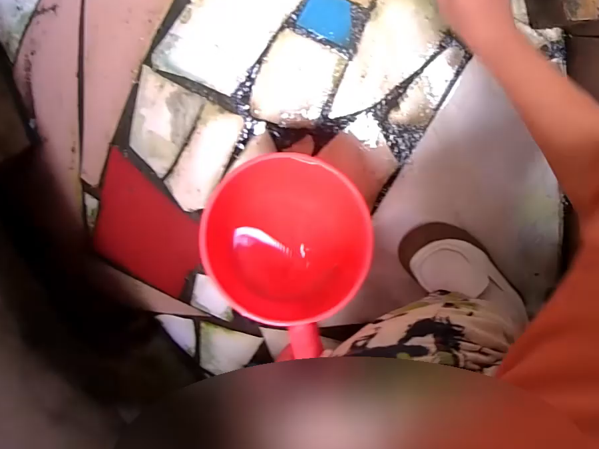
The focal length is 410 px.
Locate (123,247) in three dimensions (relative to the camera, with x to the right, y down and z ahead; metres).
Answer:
(-0.314, 0.047, 0.682)

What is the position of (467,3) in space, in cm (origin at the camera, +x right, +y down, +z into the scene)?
(15.1, -20.5, 31.6)

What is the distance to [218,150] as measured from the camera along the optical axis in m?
0.57

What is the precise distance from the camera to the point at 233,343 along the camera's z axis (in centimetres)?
71.8

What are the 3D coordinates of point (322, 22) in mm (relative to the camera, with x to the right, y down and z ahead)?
(22, -254, 476)

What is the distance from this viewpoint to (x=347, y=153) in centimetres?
53.6

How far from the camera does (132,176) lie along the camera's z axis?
2.034ft

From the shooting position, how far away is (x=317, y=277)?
512 millimetres

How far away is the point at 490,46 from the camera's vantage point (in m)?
0.32

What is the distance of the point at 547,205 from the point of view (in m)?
0.51

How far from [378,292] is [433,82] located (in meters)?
0.32

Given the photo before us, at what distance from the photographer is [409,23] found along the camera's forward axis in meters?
0.46

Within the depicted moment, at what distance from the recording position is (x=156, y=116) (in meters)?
0.57
